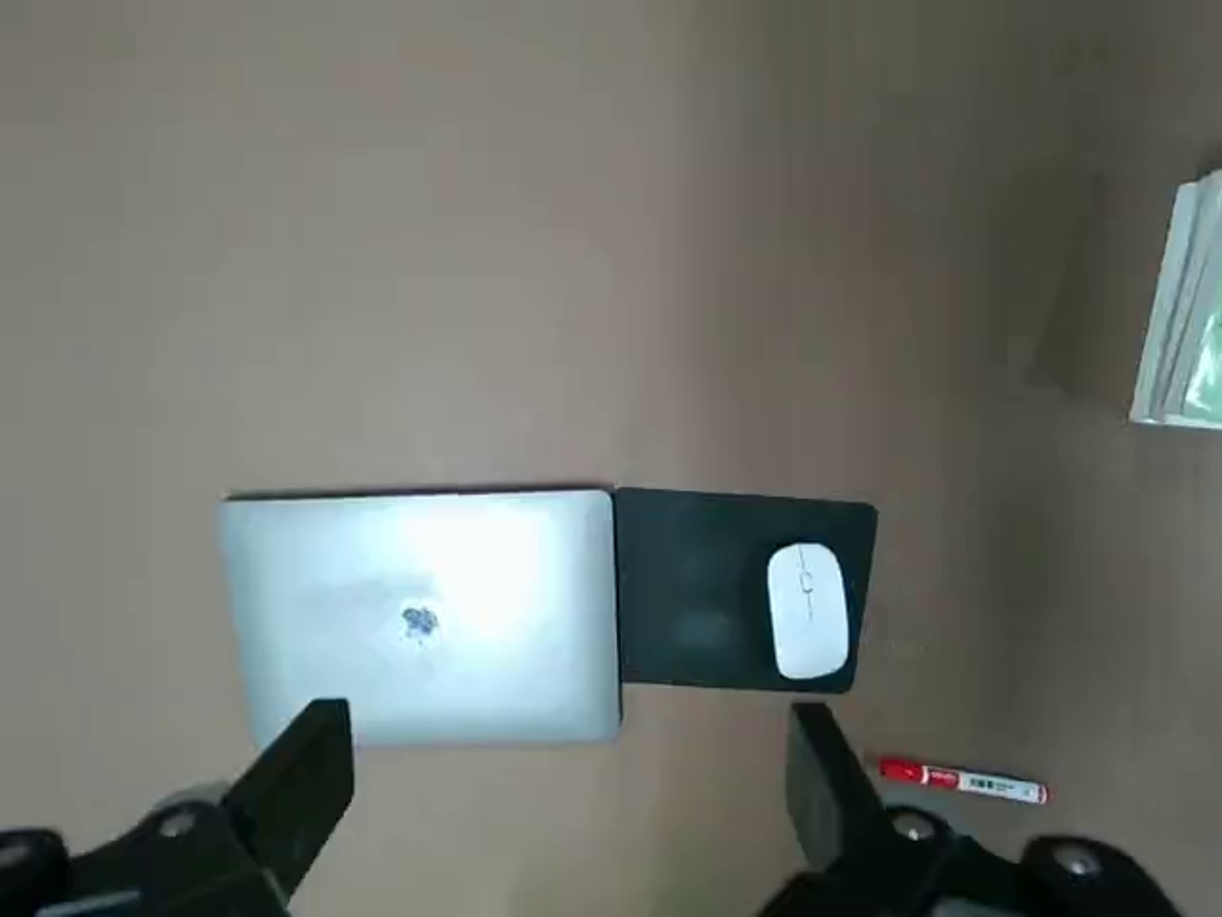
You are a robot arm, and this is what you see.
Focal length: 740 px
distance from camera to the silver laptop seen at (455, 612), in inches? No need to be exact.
23
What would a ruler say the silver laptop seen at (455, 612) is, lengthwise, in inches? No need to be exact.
12
